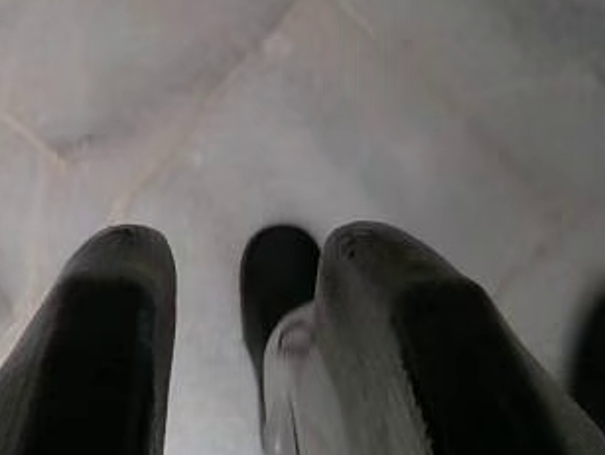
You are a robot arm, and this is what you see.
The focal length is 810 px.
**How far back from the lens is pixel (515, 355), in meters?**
roughly 0.071 meters

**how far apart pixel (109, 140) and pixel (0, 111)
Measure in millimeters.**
roughly 91 millimeters

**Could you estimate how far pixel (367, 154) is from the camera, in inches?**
roughly 25.2 inches

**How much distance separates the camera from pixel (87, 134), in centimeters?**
roughly 62.0 centimeters

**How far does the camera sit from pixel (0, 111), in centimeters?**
roughly 61.4 centimeters

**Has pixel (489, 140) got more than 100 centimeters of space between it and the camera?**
no

